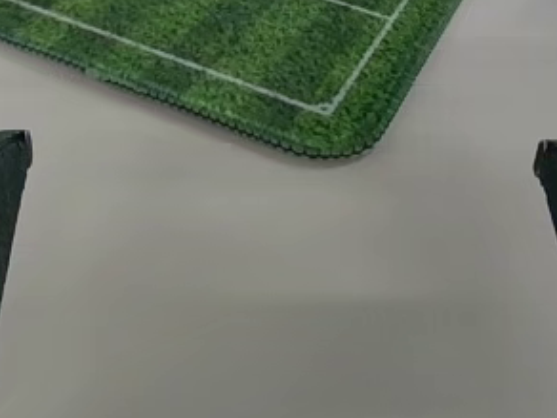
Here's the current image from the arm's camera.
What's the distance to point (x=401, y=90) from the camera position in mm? 178 millimeters
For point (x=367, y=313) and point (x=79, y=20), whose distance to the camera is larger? point (x=79, y=20)
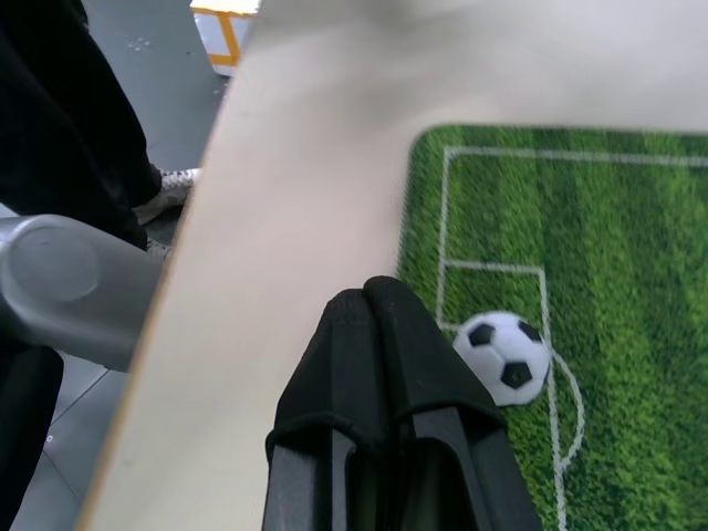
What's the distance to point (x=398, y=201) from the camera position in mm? 148 millimeters
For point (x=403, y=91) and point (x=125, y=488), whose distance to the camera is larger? point (x=403, y=91)
